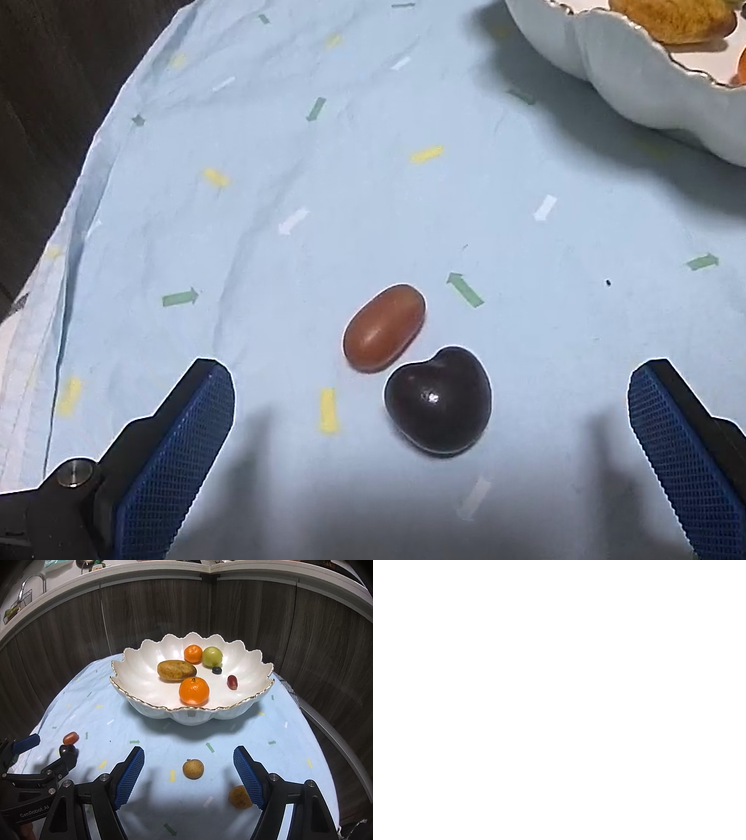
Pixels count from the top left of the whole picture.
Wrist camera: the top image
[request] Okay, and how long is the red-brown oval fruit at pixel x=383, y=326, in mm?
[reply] 31 mm
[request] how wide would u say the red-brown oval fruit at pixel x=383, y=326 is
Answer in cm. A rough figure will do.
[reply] 2 cm
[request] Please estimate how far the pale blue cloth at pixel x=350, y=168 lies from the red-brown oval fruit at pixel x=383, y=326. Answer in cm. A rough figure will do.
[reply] 8 cm
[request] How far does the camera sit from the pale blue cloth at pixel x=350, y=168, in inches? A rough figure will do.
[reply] 9 in
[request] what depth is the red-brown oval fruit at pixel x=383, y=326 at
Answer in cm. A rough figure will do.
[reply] 15 cm
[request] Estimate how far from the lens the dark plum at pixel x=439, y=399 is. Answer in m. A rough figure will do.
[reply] 0.13 m
